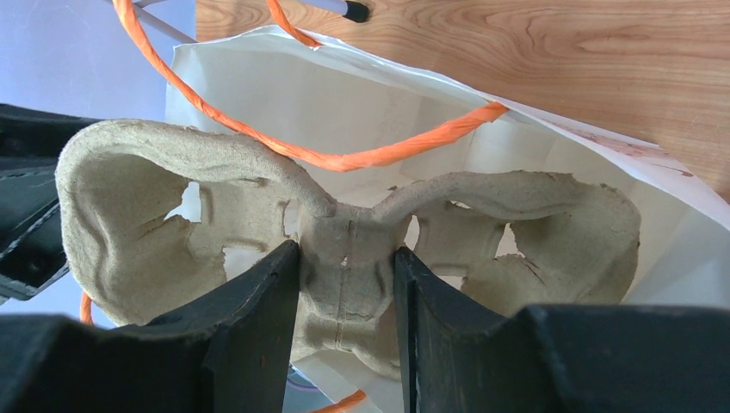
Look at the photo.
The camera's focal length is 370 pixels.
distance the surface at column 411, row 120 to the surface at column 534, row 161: 11.8 centimeters.
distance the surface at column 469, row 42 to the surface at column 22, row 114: 33.8 centimeters.
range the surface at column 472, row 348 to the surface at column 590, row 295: 11.8 centimeters.
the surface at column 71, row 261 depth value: 14.2 centimeters.
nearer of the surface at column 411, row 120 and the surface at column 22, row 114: The surface at column 22, row 114.
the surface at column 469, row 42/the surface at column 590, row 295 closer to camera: The surface at column 590, row 295.
